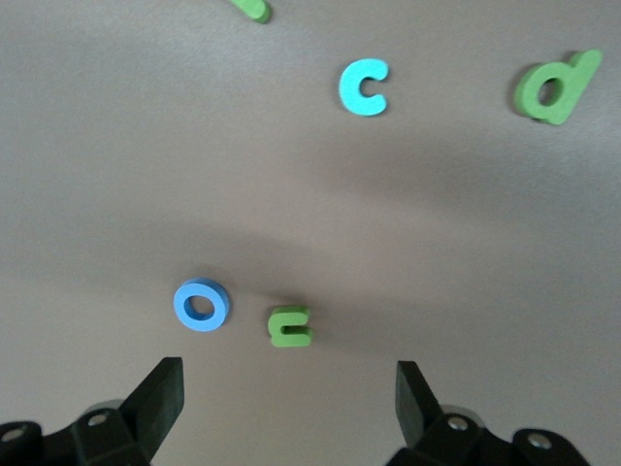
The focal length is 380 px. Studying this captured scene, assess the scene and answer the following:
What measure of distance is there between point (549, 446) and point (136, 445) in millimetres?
101

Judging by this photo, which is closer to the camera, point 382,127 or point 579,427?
point 382,127

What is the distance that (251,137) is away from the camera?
0.192 metres

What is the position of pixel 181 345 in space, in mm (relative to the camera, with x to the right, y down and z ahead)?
(-85, 69, 241)

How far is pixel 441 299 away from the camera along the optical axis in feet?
0.696

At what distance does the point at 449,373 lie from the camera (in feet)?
0.748

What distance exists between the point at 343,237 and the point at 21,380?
0.827ft

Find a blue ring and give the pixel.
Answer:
[201,305]

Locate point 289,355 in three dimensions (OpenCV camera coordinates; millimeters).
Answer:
(-15, 74, 235)

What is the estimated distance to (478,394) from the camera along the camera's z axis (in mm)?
231

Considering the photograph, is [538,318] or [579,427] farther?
[579,427]

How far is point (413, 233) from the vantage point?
20.1cm

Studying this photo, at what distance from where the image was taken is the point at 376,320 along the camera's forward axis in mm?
221

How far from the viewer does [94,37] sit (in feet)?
0.601

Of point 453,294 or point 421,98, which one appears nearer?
point 421,98

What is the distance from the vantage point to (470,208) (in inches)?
7.61

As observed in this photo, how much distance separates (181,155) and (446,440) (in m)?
0.175

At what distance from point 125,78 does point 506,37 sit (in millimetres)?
182
